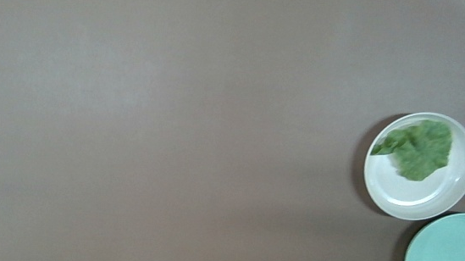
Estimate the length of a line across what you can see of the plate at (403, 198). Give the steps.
Physical size: about 19.7 cm
Opposite edges: (414, 113), (414, 219)
Size in the image = 219 - 113 = 106 px
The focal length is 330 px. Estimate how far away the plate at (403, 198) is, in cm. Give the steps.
Depth = focal length * physical size / size in the image = 330 * 19.7 / 106 = 61.3 cm
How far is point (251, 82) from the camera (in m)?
0.596
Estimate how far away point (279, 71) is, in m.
0.591
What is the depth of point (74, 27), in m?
0.588
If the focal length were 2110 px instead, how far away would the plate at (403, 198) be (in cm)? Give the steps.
Depth = focal length * physical size / size in the image = 2110 * 19.7 / 106 = 392.1 cm
